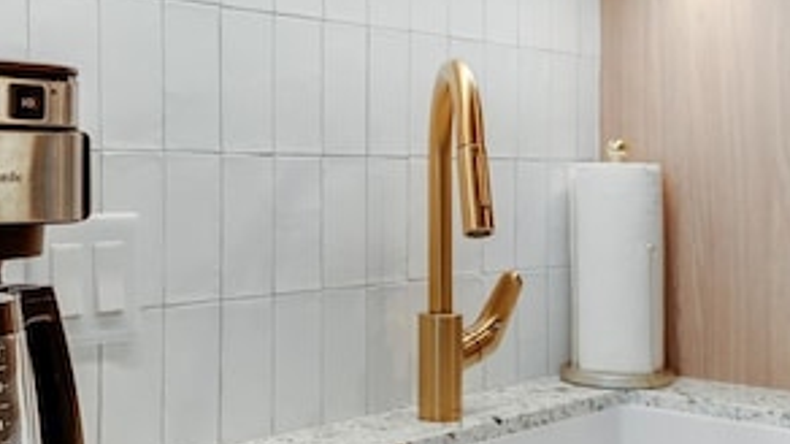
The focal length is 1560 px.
**Guess how far the paper towel roll at pixel <618, 272> is from the lens.
A) 1.13 metres
B) 1.76 metres
C) 2.76 metres
D) 0.72 metres**
B) 1.76 metres

**What's the depth to the paper towel holder at pixel <599, 374>?
A) 3.88 metres
B) 8.50 metres
C) 18.62 metres
D) 1.77 metres**
D) 1.77 metres

**How far is the spot at <399, 150> from where the picture was taken?
A) 3.57 metres
B) 1.63 metres
C) 1.10 metres
D) 2.41 metres**
B) 1.63 metres

